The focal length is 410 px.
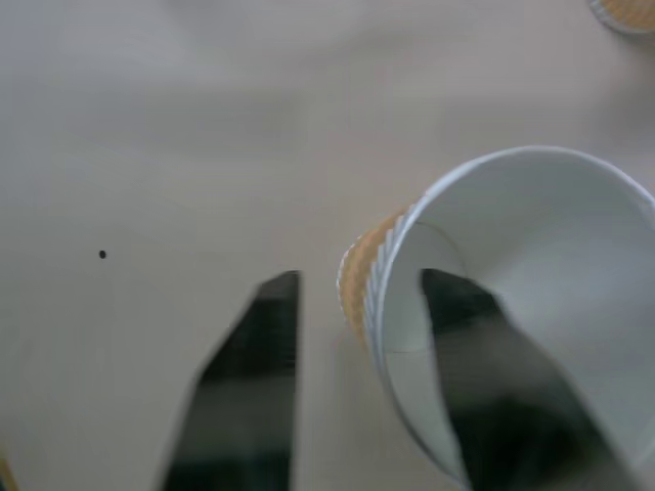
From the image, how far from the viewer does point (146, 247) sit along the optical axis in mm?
153

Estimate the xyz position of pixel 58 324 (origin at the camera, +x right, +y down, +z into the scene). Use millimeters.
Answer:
(-98, 29, 149)

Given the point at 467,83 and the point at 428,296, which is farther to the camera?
the point at 467,83

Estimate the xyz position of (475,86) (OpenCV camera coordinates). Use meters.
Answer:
(0.066, -0.069, 0.174)

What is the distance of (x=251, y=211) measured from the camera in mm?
158

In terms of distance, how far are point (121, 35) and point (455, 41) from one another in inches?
5.32

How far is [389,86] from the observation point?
0.167 meters

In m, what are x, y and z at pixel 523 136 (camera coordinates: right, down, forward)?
(0.089, -0.049, 0.179)

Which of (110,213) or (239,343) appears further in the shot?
(110,213)

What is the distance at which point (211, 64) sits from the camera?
0.511 ft

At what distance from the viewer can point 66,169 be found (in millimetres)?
148

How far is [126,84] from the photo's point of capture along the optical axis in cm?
15.1

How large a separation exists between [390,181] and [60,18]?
138 mm

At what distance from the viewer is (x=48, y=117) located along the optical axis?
5.79 inches

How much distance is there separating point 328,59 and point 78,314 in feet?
0.454

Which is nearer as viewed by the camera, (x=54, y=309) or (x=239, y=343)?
(x=239, y=343)

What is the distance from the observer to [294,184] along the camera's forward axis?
0.161m

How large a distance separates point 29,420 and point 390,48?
0.661 feet

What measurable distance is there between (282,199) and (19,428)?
0.129 m

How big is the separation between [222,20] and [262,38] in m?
0.016

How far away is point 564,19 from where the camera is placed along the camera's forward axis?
0.600 ft
